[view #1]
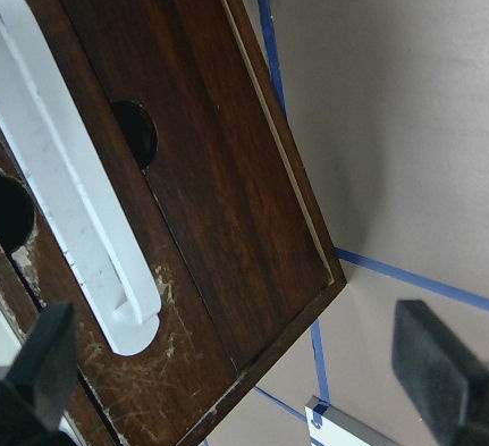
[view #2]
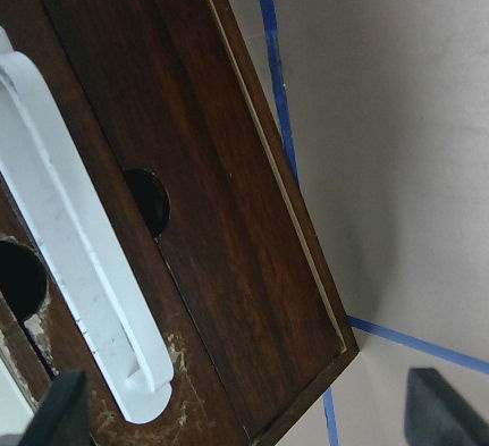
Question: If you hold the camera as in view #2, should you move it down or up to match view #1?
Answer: Down

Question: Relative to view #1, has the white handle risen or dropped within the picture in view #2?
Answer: Dropped

